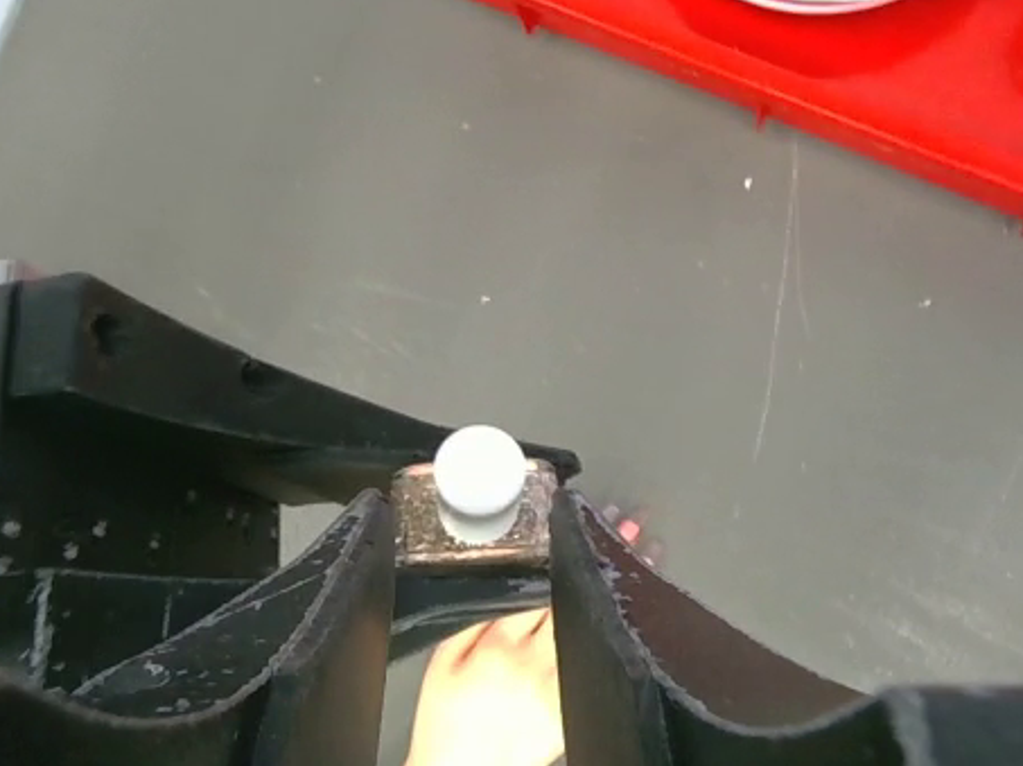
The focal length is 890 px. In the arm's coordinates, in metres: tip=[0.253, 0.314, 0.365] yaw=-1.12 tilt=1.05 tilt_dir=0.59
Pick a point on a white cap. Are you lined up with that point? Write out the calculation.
White cap: at (477, 462)
Spot straight below the gripper: (629, 522)
Error right in the image ≈ 0.001 m
Error up in the image ≈ 0.007 m
Image right, in the arm's axes = (cos(yaw), sin(yaw)) = (cos(-1.12), sin(-1.12)) = (0.436, -0.900)
Image up, in the arm's axes = (-sin(yaw), cos(yaw)) = (0.900, 0.436)
Move = error right × image right + error up × image up = 0.001 × (0.436, -0.900) + 0.007 × (0.900, 0.436) = (0.007, 0.002) m
New position = tip + move = (0.253, 0.314) + (0.007, 0.002) = (0.260, 0.316) m
Distance to move = √(0.007² + 0.002²) = 0.007 m
Lined up (within 0.02 m)? 0.007 < 0.02, so yes
